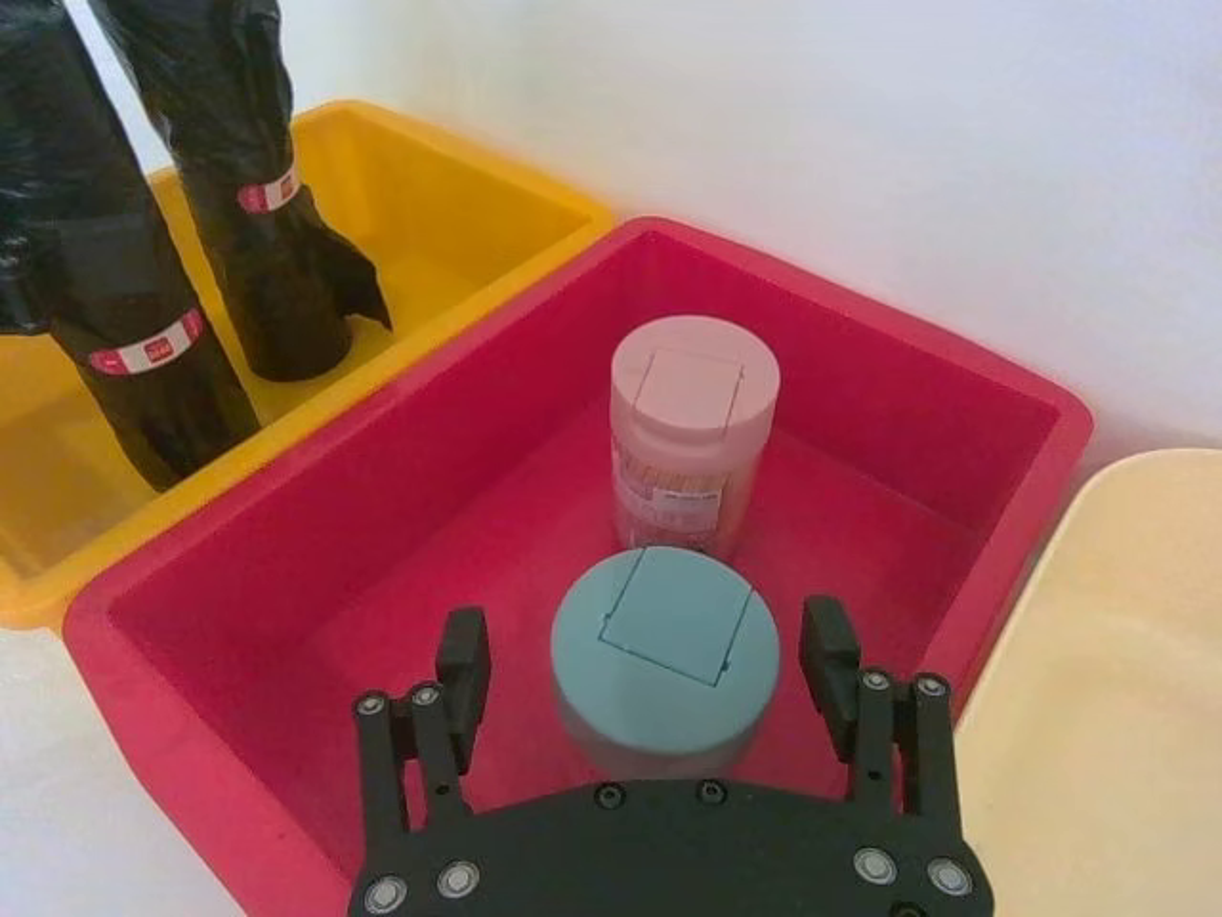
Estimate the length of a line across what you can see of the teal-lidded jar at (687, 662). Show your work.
Physical span ≈ 4.9 cm
Edge pixels: (552, 662), (778, 662)
Span in pixels = 778 − 552 = 226 px
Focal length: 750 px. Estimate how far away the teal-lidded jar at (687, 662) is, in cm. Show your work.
Distance from the camera = focal length × physical span / span in pixels = 750 × 4.9 / 226 = 16.3 cm
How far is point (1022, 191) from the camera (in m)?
0.22
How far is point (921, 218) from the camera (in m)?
0.25
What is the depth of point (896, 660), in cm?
24.4
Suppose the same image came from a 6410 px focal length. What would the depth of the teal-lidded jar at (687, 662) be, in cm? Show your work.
Distance from the camera = focal length × physical span / span in pixels = 6410 × 4.9 / 226 = 139.0 cm
